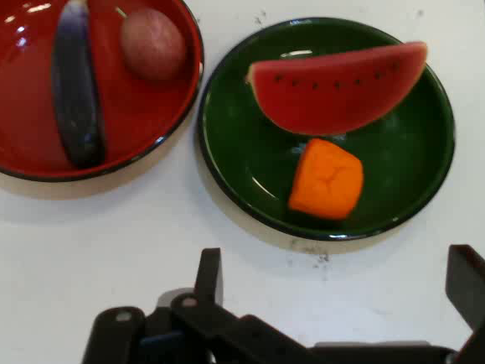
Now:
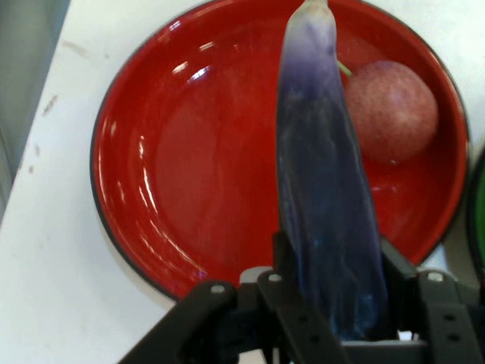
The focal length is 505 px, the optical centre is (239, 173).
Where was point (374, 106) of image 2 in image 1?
[135, 37]
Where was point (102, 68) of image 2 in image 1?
out of view
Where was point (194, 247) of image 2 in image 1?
[17, 142]
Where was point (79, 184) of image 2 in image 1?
out of view
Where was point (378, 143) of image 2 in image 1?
[141, 64]
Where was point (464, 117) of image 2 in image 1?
[201, 49]
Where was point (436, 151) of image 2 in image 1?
[187, 73]
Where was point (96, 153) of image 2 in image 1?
out of view
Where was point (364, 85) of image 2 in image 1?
[130, 23]
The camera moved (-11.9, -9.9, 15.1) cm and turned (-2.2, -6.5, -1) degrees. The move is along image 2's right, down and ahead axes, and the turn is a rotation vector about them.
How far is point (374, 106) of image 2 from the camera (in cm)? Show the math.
Same point in image 1: (135, 37)
Lens distortion: small
With the camera's turn undone = (135, 37) rotated by (2.2, 6.5, 1) degrees = (195, 17)
Parallax in x = 195 - 374 = -179 px
Pixels from centre = 195 - 239 = -44 px
Depth = (focal length * move right - pixels from centre * move ahead) / parallax = (505 * (-11.9) - (-44) * 15.1) / (-179) = (-6009.5 - (-664.4)) / (-179) = -5345.1 / (-179) = 29.9 cm
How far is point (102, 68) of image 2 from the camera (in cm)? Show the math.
Same point in image 1: out of view, so can't triangulate
Estimated depth ≈ 41.0 cm
